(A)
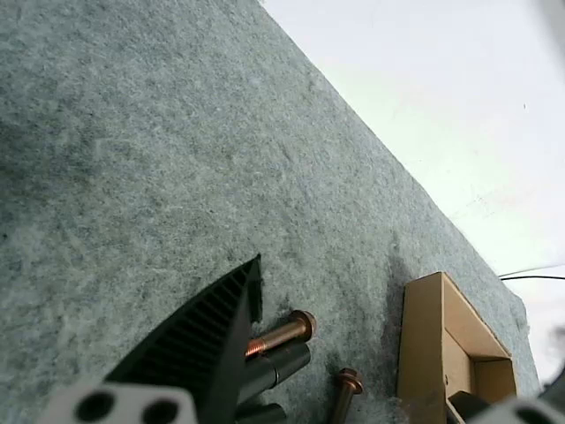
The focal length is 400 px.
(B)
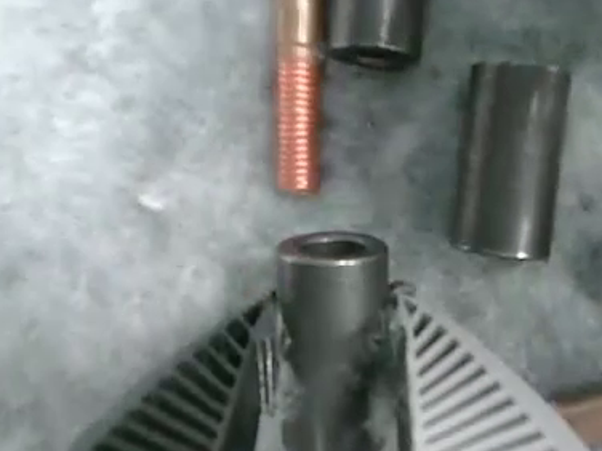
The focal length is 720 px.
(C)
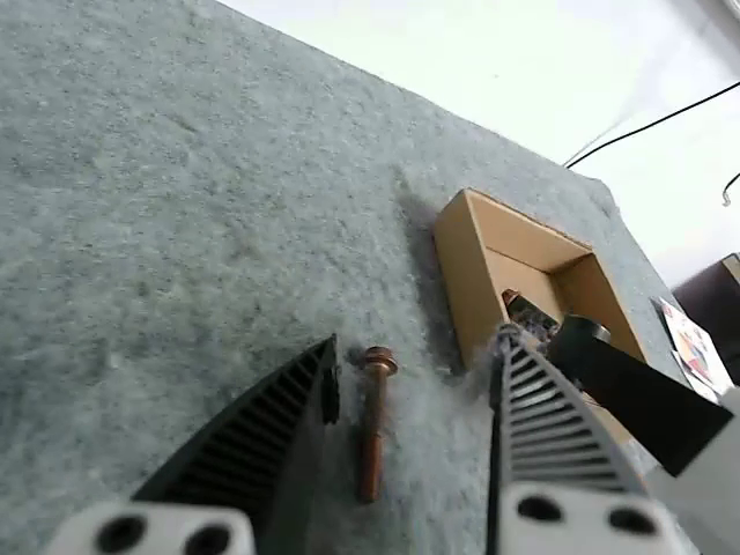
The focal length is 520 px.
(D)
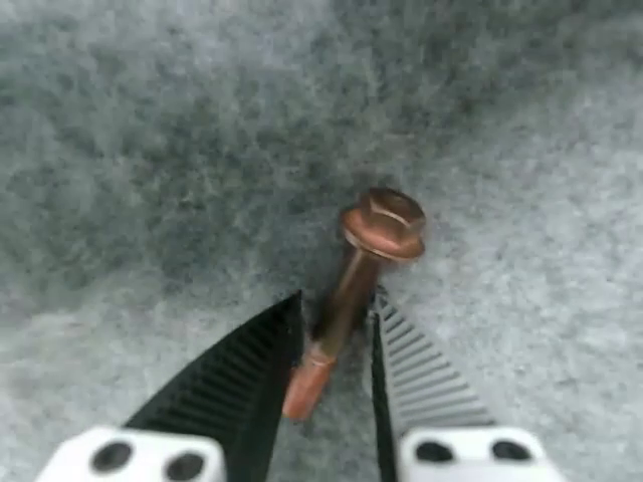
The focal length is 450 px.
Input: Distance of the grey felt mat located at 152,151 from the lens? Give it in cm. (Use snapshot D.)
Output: 11.3 cm
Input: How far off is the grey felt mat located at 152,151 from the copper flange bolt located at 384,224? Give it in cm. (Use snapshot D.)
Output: 6.1 cm
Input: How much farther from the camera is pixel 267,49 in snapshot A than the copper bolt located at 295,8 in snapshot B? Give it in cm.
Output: 23.4 cm
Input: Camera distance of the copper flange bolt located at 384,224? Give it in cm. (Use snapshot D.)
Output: 9.7 cm
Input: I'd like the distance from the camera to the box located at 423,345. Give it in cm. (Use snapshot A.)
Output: 32.7 cm
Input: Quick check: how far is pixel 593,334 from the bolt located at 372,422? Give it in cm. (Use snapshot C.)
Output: 10.5 cm
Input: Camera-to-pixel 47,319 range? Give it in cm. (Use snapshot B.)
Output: 16.5 cm
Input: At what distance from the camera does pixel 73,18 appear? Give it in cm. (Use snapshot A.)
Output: 22.0 cm
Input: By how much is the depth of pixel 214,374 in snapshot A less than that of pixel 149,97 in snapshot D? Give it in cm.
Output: 2.1 cm
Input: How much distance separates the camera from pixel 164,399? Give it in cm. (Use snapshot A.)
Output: 7.3 cm
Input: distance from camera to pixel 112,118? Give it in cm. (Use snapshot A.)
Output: 21.2 cm
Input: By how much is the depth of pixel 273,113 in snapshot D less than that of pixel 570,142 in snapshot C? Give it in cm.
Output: 56.2 cm
